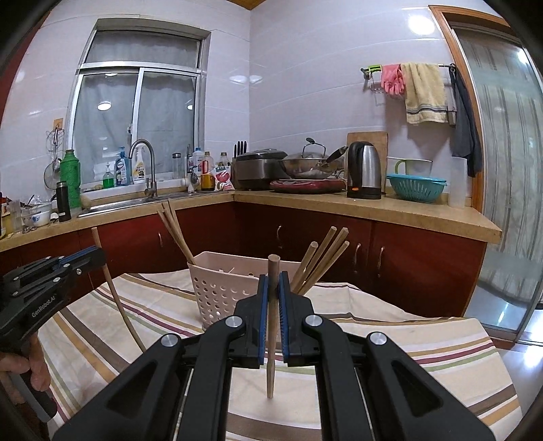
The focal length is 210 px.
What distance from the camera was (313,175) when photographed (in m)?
0.97

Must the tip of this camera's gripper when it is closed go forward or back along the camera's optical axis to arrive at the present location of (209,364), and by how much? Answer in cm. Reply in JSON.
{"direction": "back", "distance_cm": 7.6}

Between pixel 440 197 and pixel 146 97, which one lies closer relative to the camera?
pixel 440 197

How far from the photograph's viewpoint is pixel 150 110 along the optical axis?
4.027 feet

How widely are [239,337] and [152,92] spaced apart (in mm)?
1853

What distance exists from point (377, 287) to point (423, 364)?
0.40m

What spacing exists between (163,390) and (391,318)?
467 mm

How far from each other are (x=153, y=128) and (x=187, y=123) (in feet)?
1.01

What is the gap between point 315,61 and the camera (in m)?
1.10

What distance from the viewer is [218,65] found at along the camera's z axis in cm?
135.3

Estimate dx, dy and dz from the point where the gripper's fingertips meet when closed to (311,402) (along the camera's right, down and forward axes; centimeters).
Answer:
(5.1, 19.7, 7.4)

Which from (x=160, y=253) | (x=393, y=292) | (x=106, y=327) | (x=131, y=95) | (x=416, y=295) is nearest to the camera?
(x=106, y=327)

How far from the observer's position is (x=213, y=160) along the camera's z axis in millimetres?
1364

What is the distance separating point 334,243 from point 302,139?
4.352 feet

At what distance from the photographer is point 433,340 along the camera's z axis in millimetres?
262

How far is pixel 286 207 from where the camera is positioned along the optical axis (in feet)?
2.71

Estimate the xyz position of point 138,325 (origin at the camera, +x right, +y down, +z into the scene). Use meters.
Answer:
(-0.284, 0.204, 0.339)

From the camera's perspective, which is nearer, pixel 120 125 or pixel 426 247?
pixel 426 247

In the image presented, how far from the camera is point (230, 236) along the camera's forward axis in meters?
1.10

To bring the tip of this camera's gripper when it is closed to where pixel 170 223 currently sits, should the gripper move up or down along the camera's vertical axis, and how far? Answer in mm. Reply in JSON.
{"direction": "up", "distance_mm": 44}

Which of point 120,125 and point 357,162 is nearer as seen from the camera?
point 357,162

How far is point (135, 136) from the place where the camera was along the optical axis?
1154mm

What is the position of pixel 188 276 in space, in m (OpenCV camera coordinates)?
(-0.262, 0.148, 0.597)

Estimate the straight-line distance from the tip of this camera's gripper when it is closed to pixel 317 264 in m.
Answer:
0.12

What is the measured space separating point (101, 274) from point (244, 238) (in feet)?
2.42

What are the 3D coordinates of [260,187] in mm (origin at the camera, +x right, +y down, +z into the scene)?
(-68, -232, 1155)

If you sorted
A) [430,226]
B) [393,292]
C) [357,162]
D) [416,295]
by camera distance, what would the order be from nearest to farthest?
1. [430,226]
2. [416,295]
3. [393,292]
4. [357,162]
